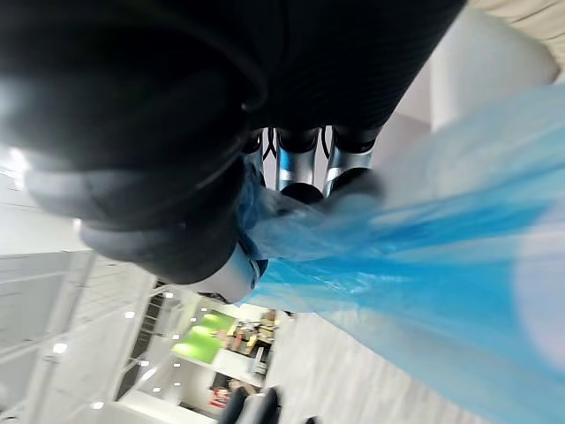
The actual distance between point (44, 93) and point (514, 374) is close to 19.9 centimetres.
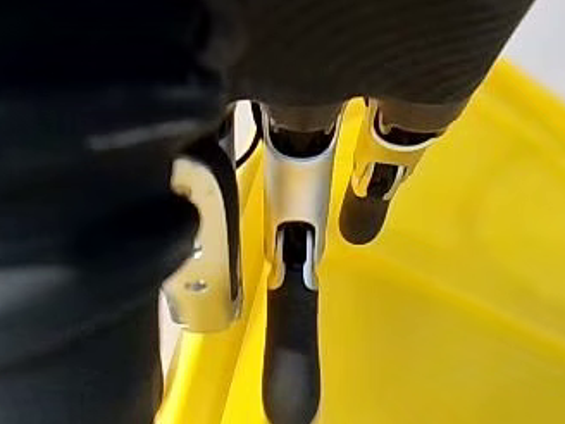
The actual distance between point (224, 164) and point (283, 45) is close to 2.7 centimetres.
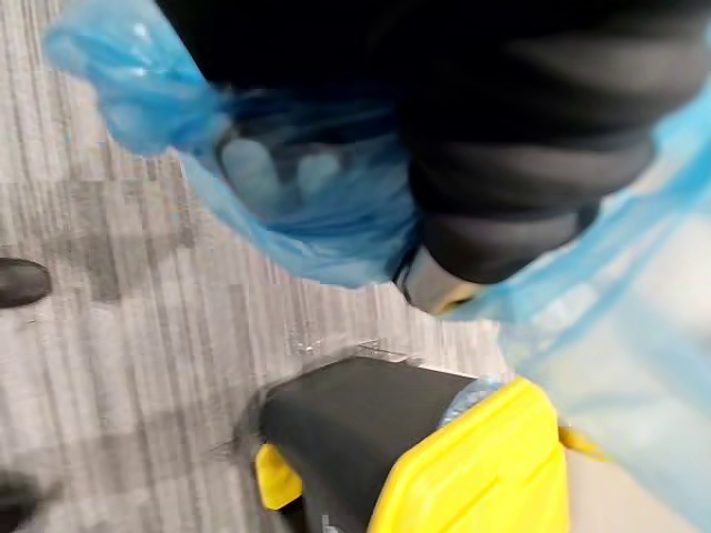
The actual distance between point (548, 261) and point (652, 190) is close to 3.2 centimetres.
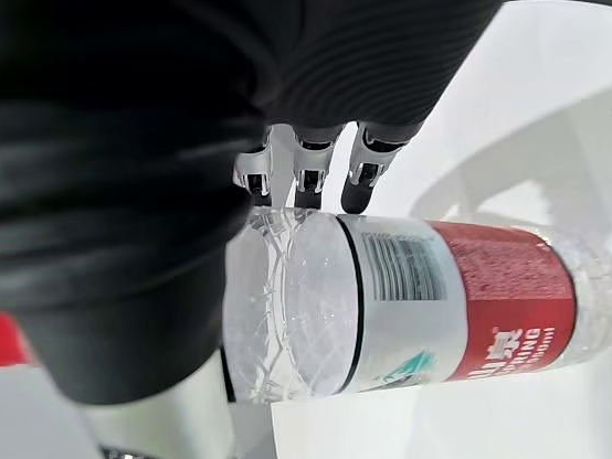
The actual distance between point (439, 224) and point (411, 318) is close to 4.6 centimetres.
